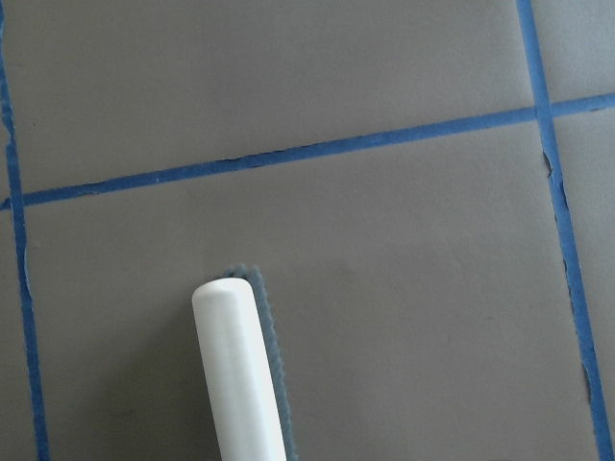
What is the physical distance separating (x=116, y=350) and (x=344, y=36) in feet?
0.96

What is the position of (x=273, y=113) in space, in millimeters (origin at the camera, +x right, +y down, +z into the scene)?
(-27, -87, 335)

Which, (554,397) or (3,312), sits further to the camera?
(3,312)

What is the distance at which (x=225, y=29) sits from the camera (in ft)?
1.12

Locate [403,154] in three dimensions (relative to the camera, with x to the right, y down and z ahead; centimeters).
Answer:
(6.9, -5.5, 32.7)

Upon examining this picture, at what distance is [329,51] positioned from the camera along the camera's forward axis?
0.33 meters

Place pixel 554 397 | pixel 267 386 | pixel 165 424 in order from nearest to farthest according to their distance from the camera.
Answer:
pixel 267 386 < pixel 554 397 < pixel 165 424

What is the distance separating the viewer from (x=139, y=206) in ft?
1.12

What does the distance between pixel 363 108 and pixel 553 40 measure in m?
0.14

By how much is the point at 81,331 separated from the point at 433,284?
26.8 centimetres

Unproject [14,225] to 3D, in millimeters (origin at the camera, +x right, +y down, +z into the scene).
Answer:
(-230, -3, 347)

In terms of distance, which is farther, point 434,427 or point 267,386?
point 434,427

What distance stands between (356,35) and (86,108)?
8.46 inches

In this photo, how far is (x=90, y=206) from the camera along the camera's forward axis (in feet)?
1.13

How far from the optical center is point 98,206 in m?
0.34

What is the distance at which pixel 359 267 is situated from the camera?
0.33 meters

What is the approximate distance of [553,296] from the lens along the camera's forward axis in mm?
314

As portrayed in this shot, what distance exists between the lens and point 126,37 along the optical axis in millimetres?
346

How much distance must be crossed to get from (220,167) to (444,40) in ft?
0.63

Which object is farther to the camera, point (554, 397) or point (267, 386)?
point (554, 397)

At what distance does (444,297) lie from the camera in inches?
12.60

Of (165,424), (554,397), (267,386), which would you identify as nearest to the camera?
(267,386)

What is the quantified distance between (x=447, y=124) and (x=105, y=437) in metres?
0.35
